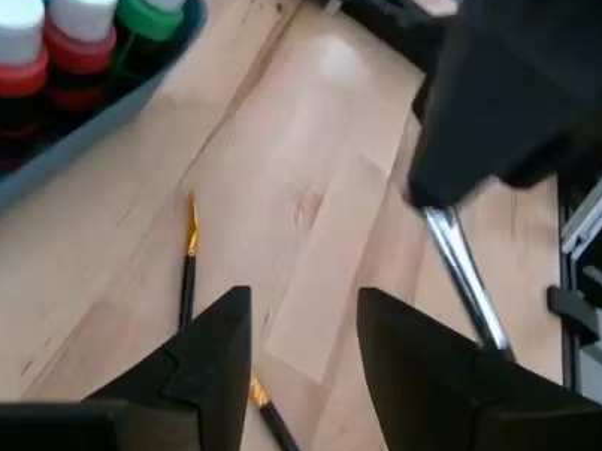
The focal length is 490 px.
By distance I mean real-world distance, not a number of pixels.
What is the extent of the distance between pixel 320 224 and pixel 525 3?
242 mm

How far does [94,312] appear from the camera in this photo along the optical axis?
0.237 m

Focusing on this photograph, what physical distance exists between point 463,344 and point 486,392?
0.014 metres

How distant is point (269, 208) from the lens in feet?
1.067

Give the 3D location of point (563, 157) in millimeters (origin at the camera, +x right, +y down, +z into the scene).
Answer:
(95, -25, 182)

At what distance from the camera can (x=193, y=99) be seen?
0.334m

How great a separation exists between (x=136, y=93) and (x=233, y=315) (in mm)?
204

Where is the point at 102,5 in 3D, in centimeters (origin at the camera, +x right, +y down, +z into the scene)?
(-8.5, -9.4, 19.9)

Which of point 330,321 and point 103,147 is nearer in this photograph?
point 103,147

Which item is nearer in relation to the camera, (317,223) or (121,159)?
(121,159)

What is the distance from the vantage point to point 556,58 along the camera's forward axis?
0.106 m

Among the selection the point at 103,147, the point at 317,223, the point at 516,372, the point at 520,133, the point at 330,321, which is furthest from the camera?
the point at 317,223

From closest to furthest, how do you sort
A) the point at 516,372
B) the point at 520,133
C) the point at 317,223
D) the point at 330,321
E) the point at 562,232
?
the point at 516,372 → the point at 520,133 → the point at 330,321 → the point at 317,223 → the point at 562,232

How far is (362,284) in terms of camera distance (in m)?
0.336

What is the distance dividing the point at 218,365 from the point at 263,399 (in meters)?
0.203

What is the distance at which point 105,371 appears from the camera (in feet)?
0.746

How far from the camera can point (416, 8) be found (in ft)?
1.688

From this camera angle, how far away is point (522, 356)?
0.385m

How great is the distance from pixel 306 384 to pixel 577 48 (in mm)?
224

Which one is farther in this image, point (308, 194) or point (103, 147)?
point (308, 194)

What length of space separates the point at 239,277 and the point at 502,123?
20.8cm

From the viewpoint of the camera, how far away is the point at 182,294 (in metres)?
0.264

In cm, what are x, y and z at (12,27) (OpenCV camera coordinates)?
(-10.7, -7.4, 17.1)
